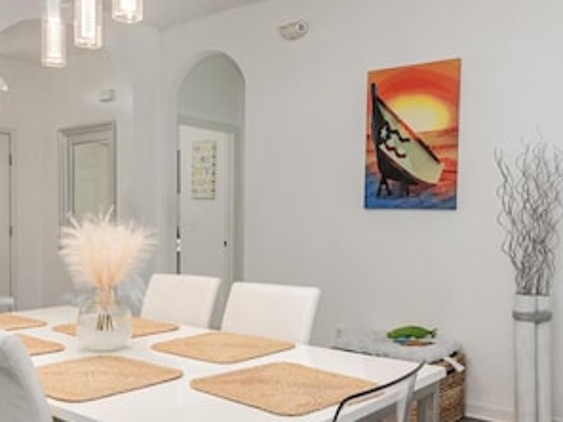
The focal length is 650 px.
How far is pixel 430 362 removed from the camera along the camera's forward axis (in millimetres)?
3453

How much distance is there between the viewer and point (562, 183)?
11.2 feet

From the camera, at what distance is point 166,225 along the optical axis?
519 centimetres

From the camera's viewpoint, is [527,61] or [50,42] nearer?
[50,42]

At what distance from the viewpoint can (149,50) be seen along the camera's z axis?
520 centimetres

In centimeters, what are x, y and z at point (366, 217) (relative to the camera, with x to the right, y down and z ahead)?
(52, 4, 409)

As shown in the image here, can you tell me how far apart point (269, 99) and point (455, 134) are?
1.40 metres

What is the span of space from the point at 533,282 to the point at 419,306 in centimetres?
73

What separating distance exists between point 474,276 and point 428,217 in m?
0.42

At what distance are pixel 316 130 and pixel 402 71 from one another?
69 centimetres

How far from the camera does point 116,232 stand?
2013 mm

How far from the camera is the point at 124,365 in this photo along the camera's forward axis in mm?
1796

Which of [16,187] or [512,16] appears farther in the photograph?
[16,187]

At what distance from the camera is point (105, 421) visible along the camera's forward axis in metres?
1.32

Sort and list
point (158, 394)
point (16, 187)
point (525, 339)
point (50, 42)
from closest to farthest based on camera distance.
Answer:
1. point (158, 394)
2. point (50, 42)
3. point (525, 339)
4. point (16, 187)

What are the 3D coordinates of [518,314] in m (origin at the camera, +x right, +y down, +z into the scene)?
(1.16, 0.51, 3.30)

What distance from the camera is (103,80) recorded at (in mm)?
5785

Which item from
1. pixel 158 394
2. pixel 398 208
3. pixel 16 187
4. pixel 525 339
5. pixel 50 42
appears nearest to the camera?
pixel 158 394

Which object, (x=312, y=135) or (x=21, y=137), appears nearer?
(x=312, y=135)

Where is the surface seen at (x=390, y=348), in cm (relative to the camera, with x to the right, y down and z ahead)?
(57, 74, 351)

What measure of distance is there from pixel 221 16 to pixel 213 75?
1.12 metres

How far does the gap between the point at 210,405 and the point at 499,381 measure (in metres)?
2.57

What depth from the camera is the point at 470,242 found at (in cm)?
369
